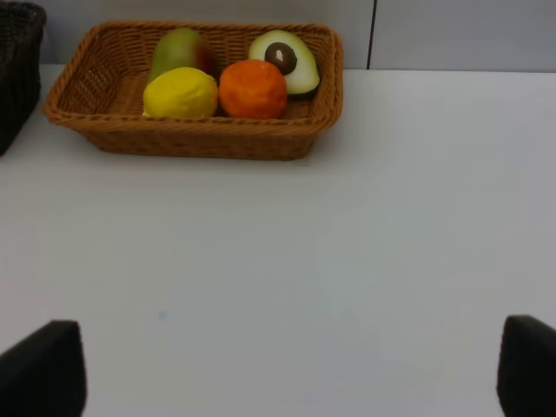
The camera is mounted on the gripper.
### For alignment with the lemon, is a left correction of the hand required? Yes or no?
Yes

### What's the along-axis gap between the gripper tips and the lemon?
~0.433 m

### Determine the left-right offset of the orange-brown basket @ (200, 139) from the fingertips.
Left 0.081 m

